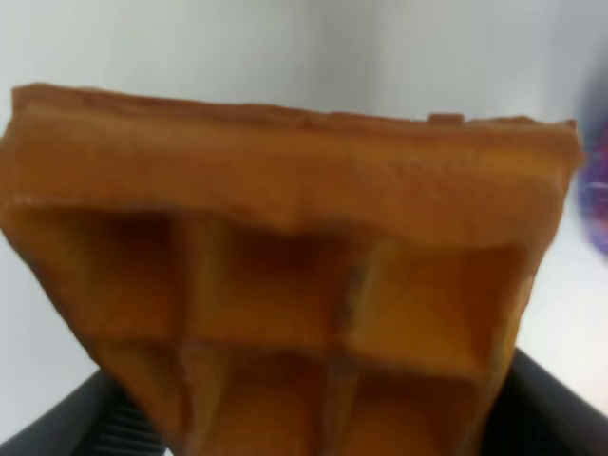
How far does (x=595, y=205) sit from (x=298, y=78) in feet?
0.312

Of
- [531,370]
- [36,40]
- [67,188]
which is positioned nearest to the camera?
[67,188]

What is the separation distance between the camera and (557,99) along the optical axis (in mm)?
164

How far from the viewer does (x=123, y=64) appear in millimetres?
158

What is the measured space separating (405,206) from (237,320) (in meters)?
0.028

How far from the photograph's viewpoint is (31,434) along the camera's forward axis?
0.267 ft

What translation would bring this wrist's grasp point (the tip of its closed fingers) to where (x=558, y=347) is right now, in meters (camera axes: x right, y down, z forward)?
(0.079, 0.009, 0.069)

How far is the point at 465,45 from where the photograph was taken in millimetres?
161

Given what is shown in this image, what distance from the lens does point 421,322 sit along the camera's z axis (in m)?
0.082

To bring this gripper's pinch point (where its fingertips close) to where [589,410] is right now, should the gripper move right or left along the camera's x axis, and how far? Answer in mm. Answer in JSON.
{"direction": "right", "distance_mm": 41}

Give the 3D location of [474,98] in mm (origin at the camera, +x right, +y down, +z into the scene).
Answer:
(47, -37, 164)

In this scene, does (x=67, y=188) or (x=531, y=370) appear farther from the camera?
(x=531, y=370)

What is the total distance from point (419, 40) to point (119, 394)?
0.118 metres

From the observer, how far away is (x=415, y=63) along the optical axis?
16.2 centimetres

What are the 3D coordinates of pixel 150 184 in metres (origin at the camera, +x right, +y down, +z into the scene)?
(-0.019, -0.005, 0.072)

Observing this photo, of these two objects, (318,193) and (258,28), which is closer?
(318,193)

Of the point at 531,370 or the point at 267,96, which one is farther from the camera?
the point at 267,96

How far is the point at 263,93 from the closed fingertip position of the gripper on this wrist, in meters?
0.080

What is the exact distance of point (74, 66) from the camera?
15.8cm

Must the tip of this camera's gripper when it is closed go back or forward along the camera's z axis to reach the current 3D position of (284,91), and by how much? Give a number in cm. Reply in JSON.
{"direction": "forward", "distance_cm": 4.0}

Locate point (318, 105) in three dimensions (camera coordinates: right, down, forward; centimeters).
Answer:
(0.4, -3.5, 16.2)

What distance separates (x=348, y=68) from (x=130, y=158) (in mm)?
100

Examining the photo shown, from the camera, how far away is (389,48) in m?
0.161

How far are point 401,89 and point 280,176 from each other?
99 mm

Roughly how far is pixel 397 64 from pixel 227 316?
10.6cm

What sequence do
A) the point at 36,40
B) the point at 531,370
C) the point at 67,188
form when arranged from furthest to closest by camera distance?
the point at 36,40 → the point at 531,370 → the point at 67,188

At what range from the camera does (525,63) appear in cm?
16.2
